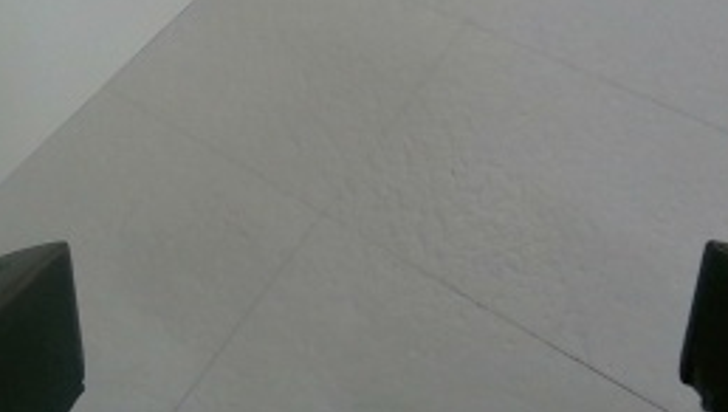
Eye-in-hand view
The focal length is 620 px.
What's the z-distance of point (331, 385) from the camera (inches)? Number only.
6.5

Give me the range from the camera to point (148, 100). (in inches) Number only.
8.4

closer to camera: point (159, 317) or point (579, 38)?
point (159, 317)

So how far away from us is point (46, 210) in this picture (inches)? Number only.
7.6

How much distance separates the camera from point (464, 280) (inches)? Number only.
7.1

